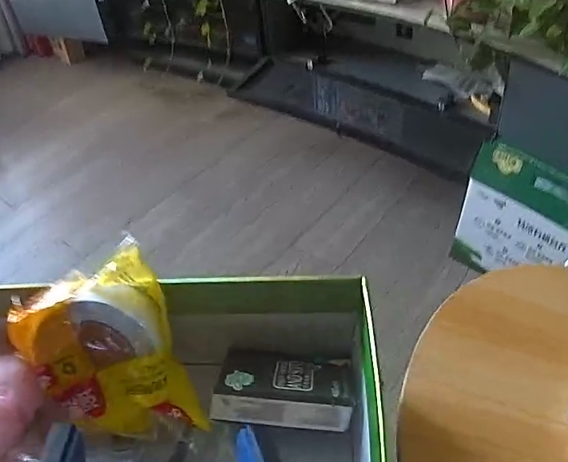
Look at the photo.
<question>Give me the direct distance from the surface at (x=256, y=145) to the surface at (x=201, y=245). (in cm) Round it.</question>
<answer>~41cm</answer>
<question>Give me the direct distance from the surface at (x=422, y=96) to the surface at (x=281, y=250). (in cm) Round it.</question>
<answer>~55cm</answer>
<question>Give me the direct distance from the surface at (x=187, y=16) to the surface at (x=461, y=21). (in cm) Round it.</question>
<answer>~87cm</answer>
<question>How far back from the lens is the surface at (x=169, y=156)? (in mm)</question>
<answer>~1366mm</answer>
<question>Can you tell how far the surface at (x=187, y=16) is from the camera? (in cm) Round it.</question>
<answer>~146cm</answer>
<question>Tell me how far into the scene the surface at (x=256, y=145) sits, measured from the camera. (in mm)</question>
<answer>~1376mm</answer>
